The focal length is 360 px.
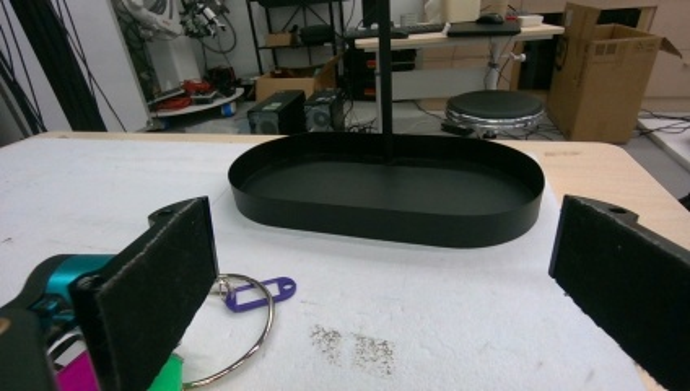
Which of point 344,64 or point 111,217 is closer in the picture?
point 111,217

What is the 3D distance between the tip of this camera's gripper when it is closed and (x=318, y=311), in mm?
138

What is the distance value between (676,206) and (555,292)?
184mm

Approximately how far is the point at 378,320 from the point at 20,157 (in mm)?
621

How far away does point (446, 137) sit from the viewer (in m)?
0.384

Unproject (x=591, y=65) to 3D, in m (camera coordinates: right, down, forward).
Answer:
(1.271, -0.664, 1.806)

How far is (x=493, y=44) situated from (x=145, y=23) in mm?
2237

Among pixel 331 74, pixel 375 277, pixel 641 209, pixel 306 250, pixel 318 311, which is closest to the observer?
pixel 318 311

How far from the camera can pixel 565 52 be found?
209.8 centimetres

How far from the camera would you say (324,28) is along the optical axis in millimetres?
2691

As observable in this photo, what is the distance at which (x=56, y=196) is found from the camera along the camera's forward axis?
0.405 metres

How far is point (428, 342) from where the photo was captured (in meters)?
0.203

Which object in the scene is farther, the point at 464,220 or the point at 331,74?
the point at 331,74

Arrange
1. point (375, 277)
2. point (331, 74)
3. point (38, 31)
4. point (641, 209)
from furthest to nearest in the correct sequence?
point (331, 74) → point (38, 31) → point (641, 209) → point (375, 277)

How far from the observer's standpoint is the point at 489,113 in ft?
3.502

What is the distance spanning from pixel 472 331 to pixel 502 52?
2045mm

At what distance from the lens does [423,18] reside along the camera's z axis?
1.918 m

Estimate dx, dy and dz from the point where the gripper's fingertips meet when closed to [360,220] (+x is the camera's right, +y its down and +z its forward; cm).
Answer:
(0.4, 1.4, 17.1)

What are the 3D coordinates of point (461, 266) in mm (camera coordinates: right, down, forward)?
(85, 52, 256)

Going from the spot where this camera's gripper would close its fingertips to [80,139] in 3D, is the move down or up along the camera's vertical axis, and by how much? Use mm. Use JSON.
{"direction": "up", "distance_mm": 101}

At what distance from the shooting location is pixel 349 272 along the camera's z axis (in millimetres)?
259

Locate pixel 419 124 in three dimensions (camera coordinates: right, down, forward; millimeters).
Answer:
(488, -461, 2320)

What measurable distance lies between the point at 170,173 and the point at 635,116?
232.5 cm

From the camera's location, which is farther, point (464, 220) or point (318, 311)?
point (464, 220)

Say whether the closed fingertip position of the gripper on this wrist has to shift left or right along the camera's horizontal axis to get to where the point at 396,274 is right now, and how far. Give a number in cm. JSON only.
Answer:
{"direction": "right", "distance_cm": 2.8}

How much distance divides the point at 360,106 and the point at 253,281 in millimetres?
2556

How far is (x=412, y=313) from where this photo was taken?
0.223 metres
